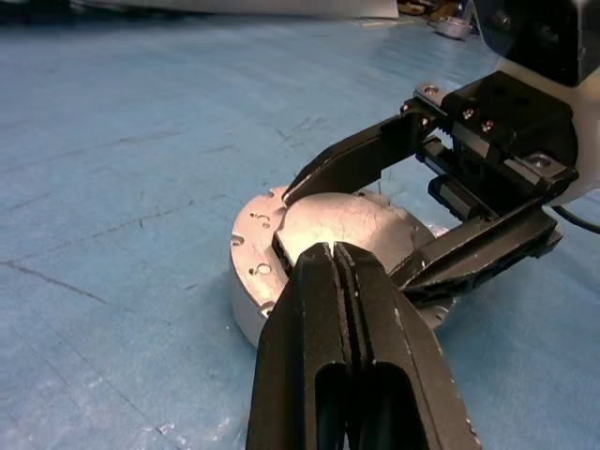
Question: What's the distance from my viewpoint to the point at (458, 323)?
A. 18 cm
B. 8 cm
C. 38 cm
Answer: A.

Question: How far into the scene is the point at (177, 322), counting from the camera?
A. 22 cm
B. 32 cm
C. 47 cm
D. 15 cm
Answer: D.

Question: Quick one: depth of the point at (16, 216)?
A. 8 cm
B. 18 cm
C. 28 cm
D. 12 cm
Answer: B.

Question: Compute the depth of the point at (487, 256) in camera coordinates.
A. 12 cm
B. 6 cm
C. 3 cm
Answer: A.

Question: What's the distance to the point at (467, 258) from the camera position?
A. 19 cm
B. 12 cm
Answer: B.

